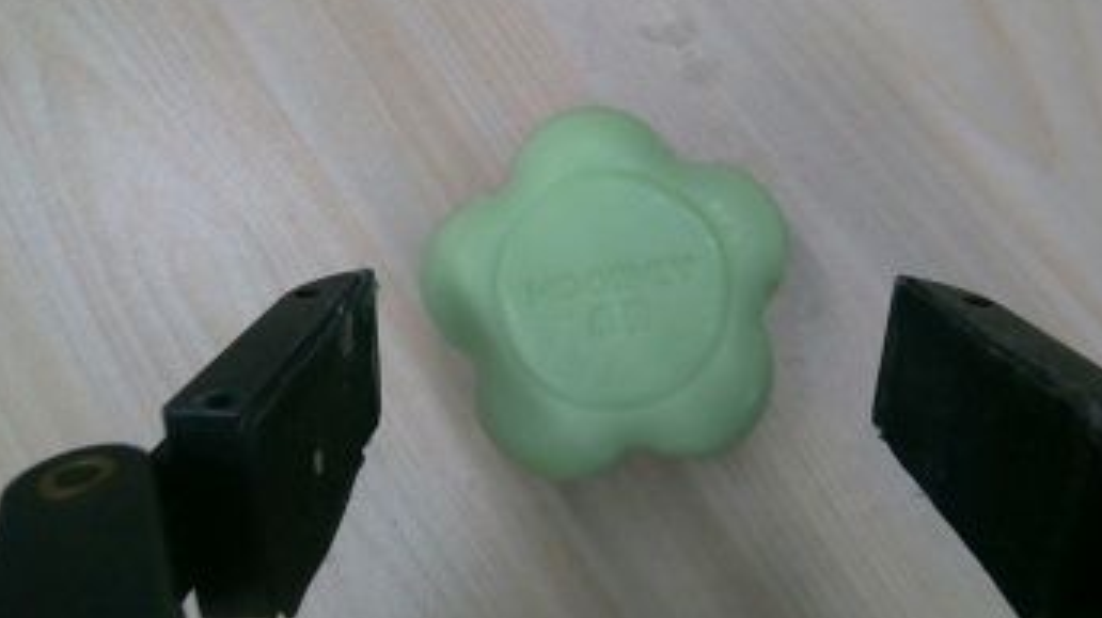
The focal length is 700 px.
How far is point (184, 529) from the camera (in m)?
0.07
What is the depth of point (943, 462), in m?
0.08
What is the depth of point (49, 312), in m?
0.15
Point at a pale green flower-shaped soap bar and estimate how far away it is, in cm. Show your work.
Position in the image: (603, 270)
Edge pixels: (540, 129), (696, 452)
Apparent size = sqrt((696 - 540)**2 + (452 - 129)**2) = 359 px
Physical size ~ 6.0 cm
Distance = focal length * physical size / apparent size = 700 * 6.0 / 359 = 11.7 cm
